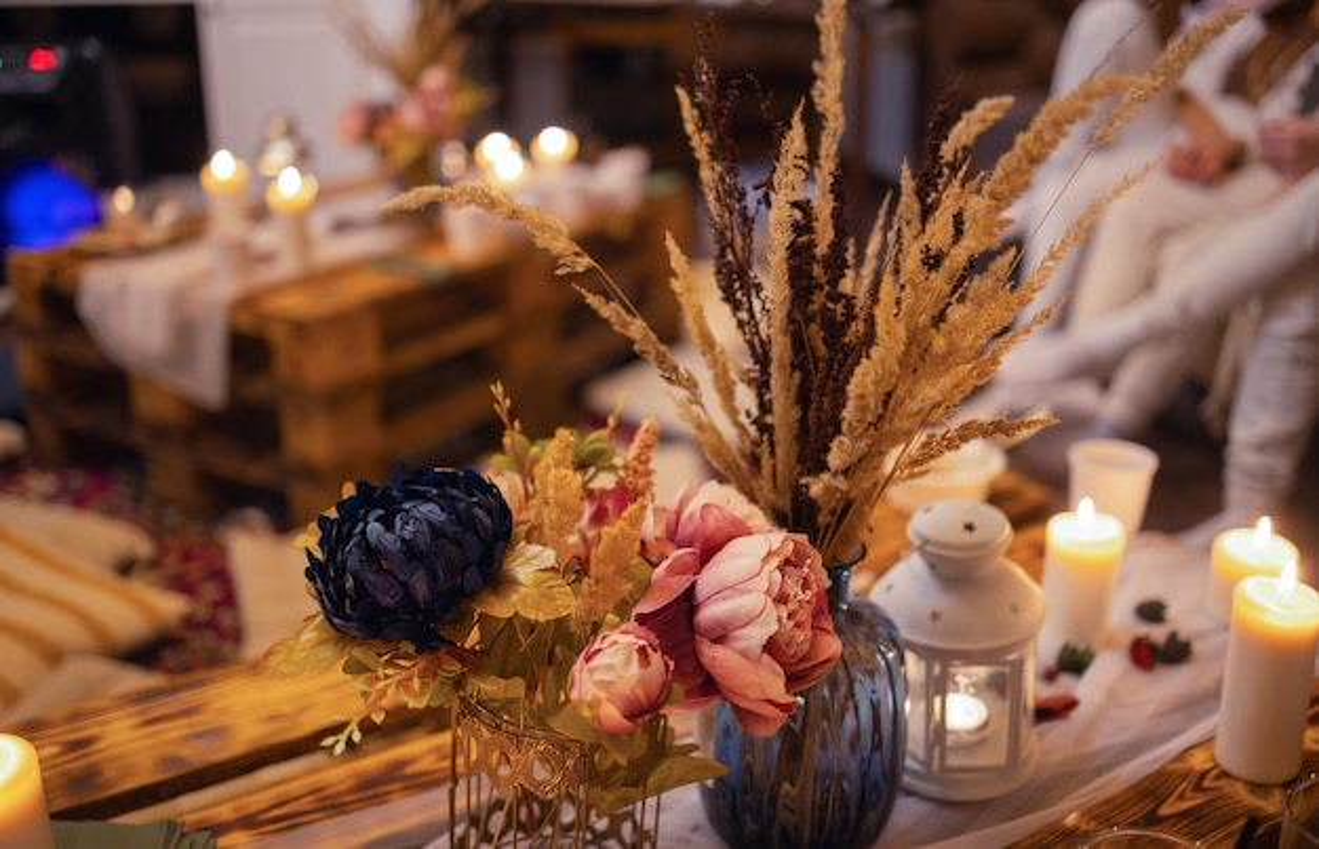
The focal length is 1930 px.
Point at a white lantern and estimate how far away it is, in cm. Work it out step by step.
Location: (966, 652)
Endpoints: (955, 500), (974, 799)
Apparent size = sqrt((974 - 955)^2 + (799 - 500)^2) = 300 px
Real size: about 17.6 cm
Depth = focal length * real size / apparent size = 1930 * 17.6 / 300 = 113.2 cm
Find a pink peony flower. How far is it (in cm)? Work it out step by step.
Location: (744, 624)
Endpoints: (673, 555), (810, 685)
Apparent size = sqrt((810 - 673)^2 + (685 - 555)^2) = 189 px
Real size: about 8.8 cm
Depth = focal length * real size / apparent size = 1930 * 8.8 / 189 = 89.9 cm
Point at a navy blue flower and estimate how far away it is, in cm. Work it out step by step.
Location: (409, 555)
Endpoints: (321, 609), (502, 496)
Apparent size = sqrt((502 - 321)^2 + (609 - 496)^2) = 213 px
Real size: about 9.6 cm
Depth = focal length * real size / apparent size = 1930 * 9.6 / 213 = 87.0 cm
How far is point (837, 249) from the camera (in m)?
1.001
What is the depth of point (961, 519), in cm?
112.1
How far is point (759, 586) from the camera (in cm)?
88.5
